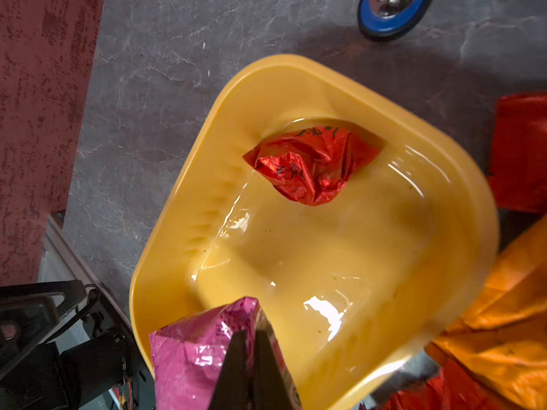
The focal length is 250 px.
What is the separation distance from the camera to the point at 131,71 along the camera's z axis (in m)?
0.315

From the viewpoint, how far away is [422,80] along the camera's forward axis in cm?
16.9

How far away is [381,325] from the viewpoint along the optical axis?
0.161m

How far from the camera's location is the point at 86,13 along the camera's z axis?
38.3 centimetres

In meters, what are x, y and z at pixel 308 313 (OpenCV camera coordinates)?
(0.027, 0.080, 0.200)

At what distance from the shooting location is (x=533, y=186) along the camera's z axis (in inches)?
5.37

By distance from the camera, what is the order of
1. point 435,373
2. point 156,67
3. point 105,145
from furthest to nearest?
point 105,145 > point 156,67 > point 435,373

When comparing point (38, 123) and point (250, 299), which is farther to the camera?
point (38, 123)

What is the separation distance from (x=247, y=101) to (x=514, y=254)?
0.170 metres

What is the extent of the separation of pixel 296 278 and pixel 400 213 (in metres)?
0.088

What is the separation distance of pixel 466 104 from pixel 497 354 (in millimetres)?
128

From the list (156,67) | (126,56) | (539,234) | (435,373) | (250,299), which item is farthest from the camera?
(126,56)

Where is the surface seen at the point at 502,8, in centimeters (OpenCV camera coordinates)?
(12.5, -10.1, 15.2)

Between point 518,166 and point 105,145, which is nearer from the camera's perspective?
point 518,166

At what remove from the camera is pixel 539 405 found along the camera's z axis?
14.0cm

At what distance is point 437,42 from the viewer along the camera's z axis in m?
0.165

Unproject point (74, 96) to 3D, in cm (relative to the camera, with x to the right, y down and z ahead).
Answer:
(-35.8, -18.2, 41.3)

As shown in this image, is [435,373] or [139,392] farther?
[139,392]

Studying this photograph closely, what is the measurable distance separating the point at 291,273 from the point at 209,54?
217mm

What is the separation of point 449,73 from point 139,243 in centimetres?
34.0

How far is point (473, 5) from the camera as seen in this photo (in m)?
0.157

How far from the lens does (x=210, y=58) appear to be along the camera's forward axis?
25.0 cm

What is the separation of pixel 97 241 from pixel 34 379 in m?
0.184
